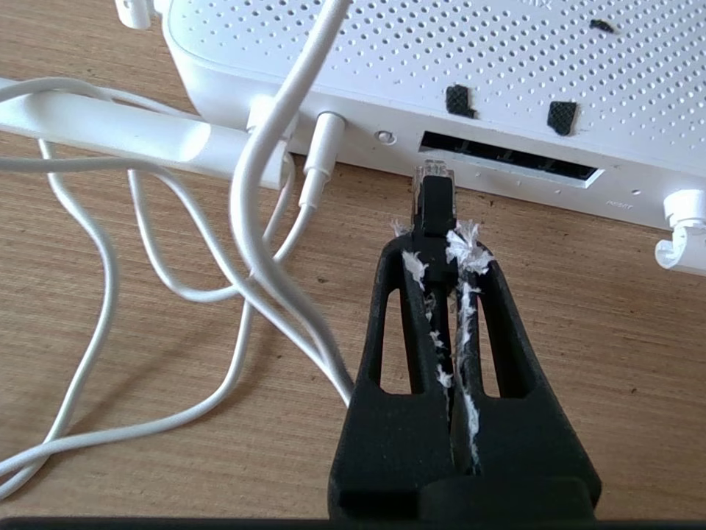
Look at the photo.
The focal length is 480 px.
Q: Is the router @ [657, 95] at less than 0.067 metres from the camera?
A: no
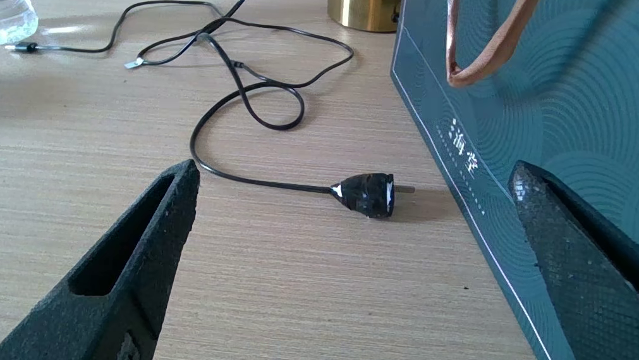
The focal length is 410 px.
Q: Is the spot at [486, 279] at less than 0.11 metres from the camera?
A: no
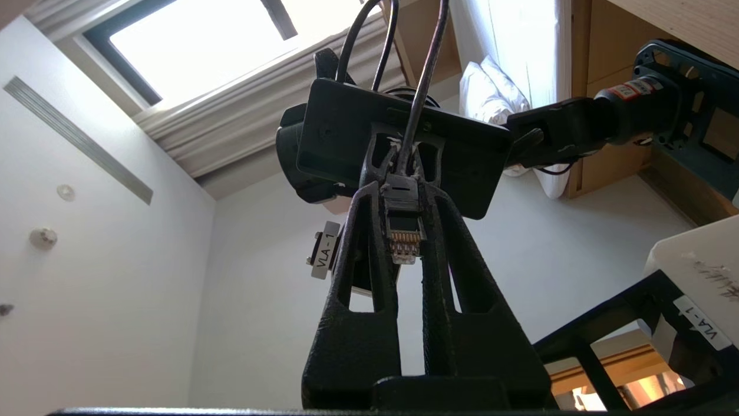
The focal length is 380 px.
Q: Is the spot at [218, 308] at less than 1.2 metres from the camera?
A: no
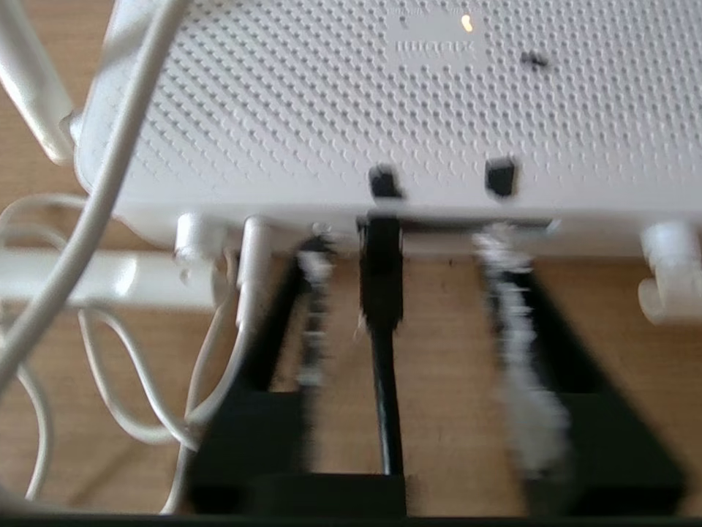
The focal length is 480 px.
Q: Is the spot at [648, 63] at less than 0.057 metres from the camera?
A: no
